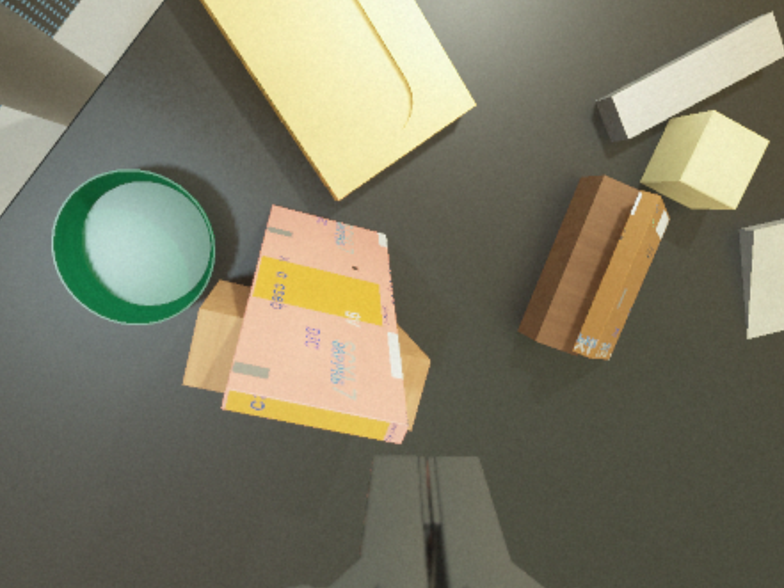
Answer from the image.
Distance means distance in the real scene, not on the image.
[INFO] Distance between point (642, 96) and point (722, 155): 7 centimeters
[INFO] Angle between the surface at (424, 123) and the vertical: 90°
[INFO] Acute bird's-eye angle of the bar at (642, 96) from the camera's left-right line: 27°
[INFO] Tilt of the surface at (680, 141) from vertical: 0°
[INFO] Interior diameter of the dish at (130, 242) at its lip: 10 centimeters
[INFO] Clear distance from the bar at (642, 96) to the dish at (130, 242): 30 centimeters
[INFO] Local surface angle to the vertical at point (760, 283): 80°
